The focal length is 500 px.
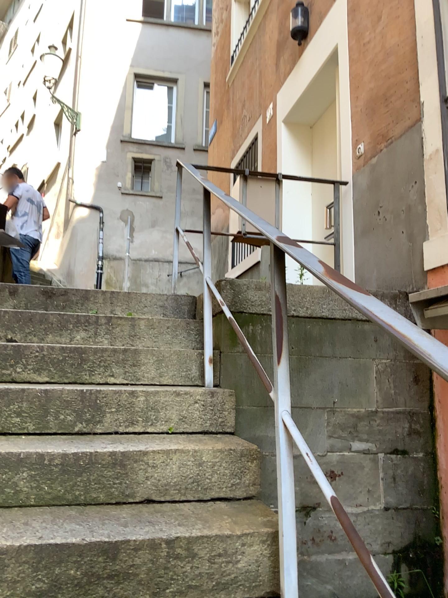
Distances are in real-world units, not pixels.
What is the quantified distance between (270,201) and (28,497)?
2483 millimetres

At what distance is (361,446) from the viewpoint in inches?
94.0

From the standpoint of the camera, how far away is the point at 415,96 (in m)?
2.76

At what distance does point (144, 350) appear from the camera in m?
2.34

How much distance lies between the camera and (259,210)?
11.5ft

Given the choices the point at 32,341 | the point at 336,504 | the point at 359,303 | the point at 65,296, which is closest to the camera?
the point at 359,303

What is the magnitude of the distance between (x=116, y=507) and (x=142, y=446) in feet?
0.66

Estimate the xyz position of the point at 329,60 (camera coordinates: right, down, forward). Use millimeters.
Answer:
(853, -1937, 4062)

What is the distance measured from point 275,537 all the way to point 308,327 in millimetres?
1234

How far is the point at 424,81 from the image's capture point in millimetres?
2654

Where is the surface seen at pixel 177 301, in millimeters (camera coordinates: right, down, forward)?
(-272, 23, 2834)

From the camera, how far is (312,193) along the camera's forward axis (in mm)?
4988

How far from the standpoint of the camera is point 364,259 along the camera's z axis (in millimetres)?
3289

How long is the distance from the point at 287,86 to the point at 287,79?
86 mm

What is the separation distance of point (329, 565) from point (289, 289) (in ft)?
4.17

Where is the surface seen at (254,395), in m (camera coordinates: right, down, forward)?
(0.14, 0.46, 2.32)

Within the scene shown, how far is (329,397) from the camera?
2.39 meters

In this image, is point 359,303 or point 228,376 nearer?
point 359,303

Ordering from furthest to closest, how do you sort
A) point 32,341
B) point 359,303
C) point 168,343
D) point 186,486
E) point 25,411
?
point 168,343, point 32,341, point 25,411, point 186,486, point 359,303

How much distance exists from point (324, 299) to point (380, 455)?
0.80m

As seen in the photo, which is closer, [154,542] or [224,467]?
[154,542]

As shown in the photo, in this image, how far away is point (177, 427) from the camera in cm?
190
